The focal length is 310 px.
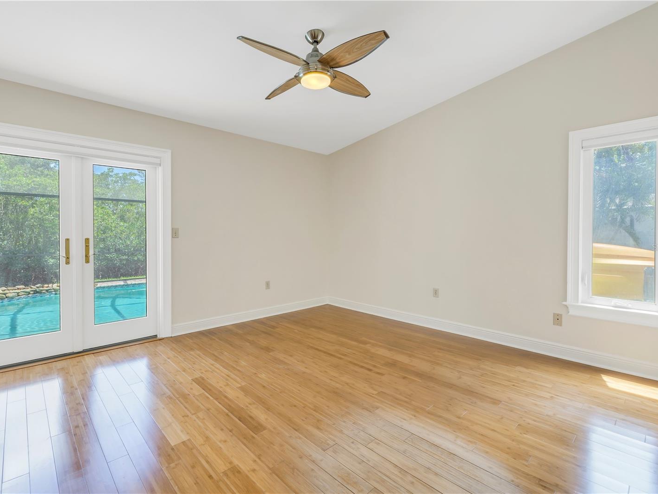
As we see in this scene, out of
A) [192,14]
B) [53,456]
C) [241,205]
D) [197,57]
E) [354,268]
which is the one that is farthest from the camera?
[354,268]

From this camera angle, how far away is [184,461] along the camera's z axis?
1.72 meters

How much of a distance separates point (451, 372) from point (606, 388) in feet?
3.94

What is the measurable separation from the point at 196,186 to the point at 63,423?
283 centimetres

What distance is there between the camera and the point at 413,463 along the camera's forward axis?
1741 millimetres

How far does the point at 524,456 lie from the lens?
1809 millimetres

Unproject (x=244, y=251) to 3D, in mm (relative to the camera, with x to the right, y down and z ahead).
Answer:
(-1260, 66, 4618)

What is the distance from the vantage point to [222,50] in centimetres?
273

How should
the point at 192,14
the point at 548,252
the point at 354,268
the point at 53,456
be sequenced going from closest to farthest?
the point at 53,456 < the point at 192,14 < the point at 548,252 < the point at 354,268

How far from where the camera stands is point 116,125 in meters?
3.45

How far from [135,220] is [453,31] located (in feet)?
12.8

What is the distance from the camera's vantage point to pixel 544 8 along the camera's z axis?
2.71 meters

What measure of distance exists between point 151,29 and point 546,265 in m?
4.27

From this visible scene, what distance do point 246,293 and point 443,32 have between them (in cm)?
393

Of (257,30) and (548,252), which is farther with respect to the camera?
(548,252)

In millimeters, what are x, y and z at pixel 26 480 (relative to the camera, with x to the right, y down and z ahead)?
(-1557, 1197, 1572)

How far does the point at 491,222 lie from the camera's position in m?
3.81

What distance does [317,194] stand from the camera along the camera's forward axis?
5673 millimetres

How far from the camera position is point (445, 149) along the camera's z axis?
4.19m

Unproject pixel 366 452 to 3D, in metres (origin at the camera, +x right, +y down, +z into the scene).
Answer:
(0.21, 1.20, 1.83)

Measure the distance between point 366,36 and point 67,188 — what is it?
3.27 m

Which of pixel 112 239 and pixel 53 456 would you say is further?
pixel 112 239

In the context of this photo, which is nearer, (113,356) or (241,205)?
(113,356)
